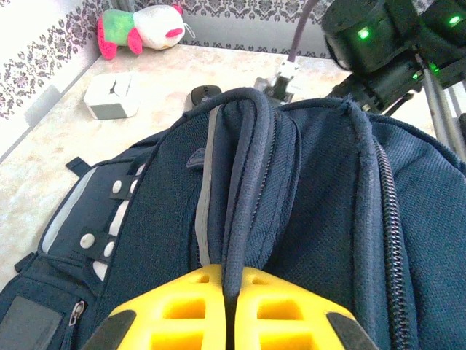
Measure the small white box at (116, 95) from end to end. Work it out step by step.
True size ≈ 9.3 cm
Edges: (83, 98), (136, 94)
Size in the image = √((136 − 83)² + (98 − 94)²) = 53 px
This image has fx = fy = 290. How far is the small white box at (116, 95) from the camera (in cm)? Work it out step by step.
Depth = focal length × true size / size in the image = 290 × 9.3 / 53 = 50.9 cm
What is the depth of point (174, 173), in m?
0.16
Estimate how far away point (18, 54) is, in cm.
49.3
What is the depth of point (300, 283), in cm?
9.5
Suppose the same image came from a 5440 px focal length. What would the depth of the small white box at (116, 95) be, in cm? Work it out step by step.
Depth = focal length × true size / size in the image = 5440 × 9.3 / 53 = 954.6 cm
